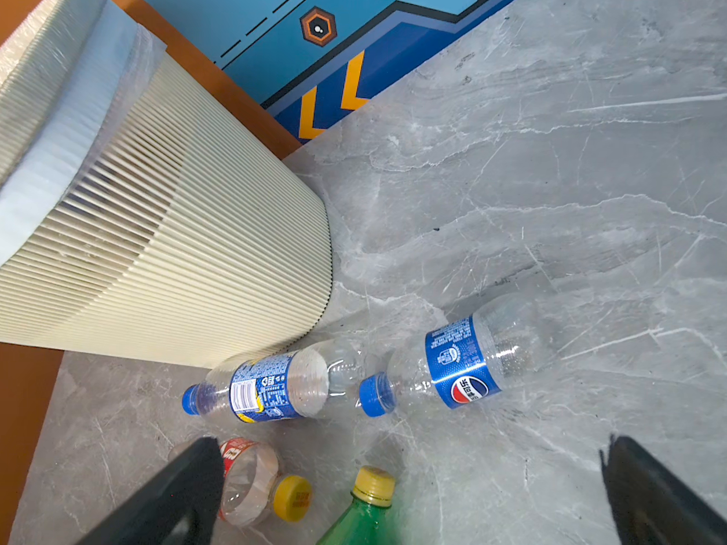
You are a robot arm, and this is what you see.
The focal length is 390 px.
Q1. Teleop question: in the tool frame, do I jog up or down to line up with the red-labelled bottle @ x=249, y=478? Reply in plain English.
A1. In the tool frame, pointing straight at the red-labelled bottle @ x=249, y=478 requires the gripper to move down.

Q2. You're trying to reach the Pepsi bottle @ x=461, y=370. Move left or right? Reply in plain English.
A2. For alignment with the Pepsi bottle @ x=461, y=370, the direction of travel is right.

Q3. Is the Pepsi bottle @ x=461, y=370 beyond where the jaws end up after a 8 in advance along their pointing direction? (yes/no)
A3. no

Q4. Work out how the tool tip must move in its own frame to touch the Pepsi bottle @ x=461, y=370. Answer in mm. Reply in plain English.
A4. The hand-frame displacement from the fingertips to the Pepsi bottle @ x=461, y=370 is 38 mm right, 117 mm down and 144 mm forward.

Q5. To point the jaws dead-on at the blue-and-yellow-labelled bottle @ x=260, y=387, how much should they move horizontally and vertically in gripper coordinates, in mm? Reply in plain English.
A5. To center the blue-and-yellow-labelled bottle @ x=260, y=387 on the tool axis, the gripper moves 135 mm left and 191 mm down.

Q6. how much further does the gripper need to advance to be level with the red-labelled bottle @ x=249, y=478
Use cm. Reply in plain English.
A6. In the pointing direction, the distance still to close between the jaws and the red-labelled bottle @ x=249, y=478 is 15.9 cm.

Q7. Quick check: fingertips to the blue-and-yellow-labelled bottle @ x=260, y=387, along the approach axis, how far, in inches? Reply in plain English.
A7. The gripper's remaining advance to be level with the blue-and-yellow-labelled bottle @ x=260, y=387 is 7.9 in.

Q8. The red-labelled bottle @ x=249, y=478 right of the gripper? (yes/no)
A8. no

